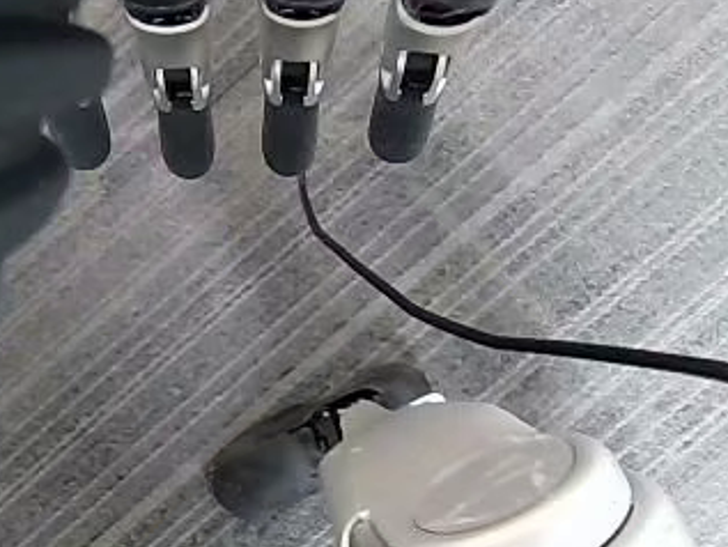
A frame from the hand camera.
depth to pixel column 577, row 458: 10.3 inches
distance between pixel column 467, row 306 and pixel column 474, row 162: 4.4 inches
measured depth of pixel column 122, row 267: 22.0 inches
